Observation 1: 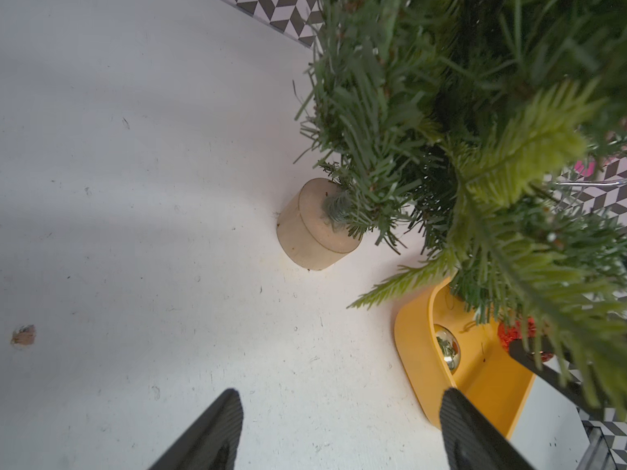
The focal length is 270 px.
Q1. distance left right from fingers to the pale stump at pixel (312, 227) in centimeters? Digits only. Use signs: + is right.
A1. -1.2

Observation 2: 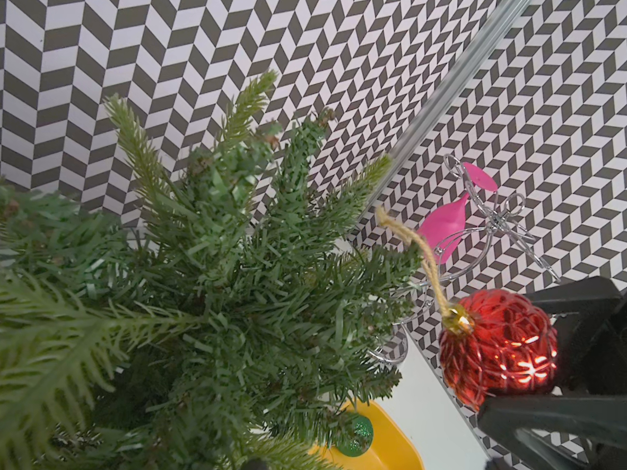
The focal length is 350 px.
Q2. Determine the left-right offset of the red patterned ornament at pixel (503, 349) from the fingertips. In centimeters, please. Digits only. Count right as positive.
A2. 6.3

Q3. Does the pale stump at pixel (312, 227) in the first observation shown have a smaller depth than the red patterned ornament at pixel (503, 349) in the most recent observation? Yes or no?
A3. no

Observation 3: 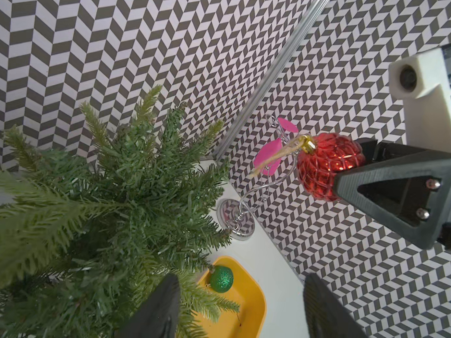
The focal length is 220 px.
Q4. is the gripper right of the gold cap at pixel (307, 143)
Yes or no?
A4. no

